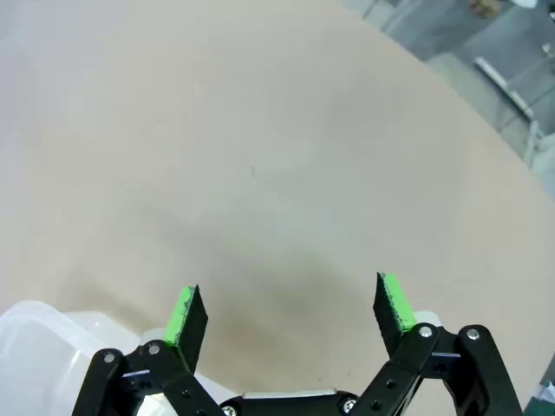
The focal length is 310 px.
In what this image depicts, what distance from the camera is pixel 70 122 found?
0.239 metres

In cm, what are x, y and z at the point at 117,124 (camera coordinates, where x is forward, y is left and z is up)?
(24.5, 14.0, 7.9)

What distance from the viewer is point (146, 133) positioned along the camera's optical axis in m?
0.247

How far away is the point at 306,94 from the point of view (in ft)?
0.883

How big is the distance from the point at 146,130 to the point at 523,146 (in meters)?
1.831

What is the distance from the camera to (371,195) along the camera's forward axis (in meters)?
0.267

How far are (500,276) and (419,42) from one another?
1.456 m

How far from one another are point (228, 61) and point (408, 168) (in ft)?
0.635

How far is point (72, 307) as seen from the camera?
0.223 metres

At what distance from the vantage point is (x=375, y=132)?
274 mm

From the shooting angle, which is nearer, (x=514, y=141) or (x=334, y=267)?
(x=334, y=267)

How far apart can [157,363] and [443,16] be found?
6.009ft

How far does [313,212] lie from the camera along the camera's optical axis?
0.258m

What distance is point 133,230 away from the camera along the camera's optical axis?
238 millimetres

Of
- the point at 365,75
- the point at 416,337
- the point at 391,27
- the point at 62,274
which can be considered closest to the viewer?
the point at 416,337

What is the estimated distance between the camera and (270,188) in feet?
0.839

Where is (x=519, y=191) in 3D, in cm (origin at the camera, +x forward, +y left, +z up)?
(29.4, -28.5, 2.7)

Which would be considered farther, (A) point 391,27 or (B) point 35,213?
(A) point 391,27

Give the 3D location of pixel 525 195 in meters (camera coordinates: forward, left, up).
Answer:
(0.295, -0.297, 0.023)

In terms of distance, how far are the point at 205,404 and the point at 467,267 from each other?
0.290 meters

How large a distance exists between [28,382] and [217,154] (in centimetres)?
29.3

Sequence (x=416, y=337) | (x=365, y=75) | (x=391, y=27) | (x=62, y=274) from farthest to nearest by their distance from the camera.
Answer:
(x=391, y=27) > (x=365, y=75) > (x=62, y=274) > (x=416, y=337)

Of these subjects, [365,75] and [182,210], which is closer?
[182,210]
